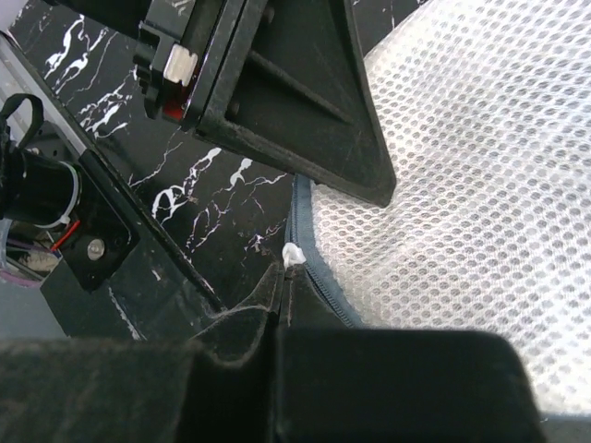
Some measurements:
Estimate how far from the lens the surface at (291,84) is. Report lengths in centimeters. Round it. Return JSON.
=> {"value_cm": 13}
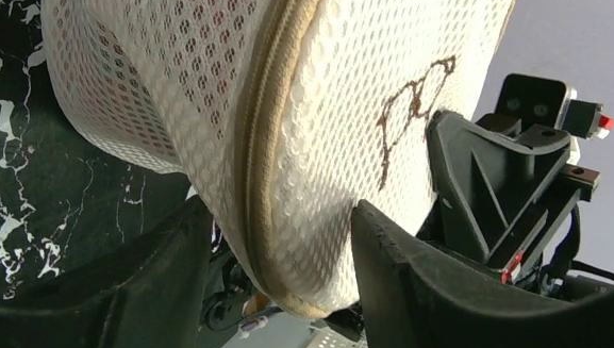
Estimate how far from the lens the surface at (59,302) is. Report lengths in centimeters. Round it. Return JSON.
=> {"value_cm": 6}
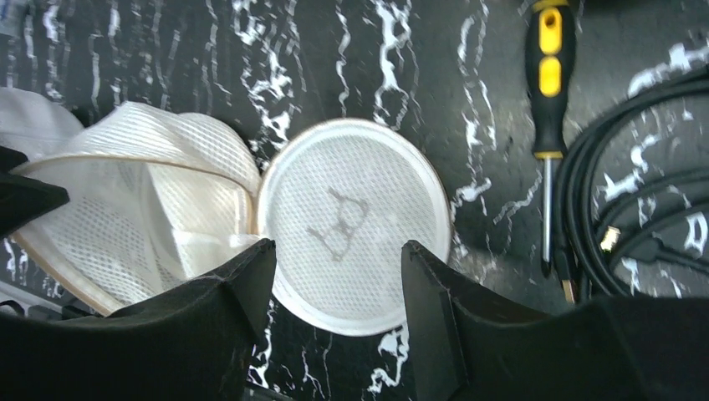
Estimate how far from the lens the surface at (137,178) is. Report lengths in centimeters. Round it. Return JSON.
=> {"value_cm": 31}
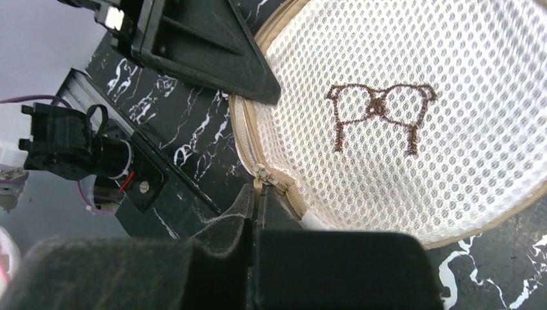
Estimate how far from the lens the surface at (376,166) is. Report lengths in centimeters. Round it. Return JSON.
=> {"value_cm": 14}
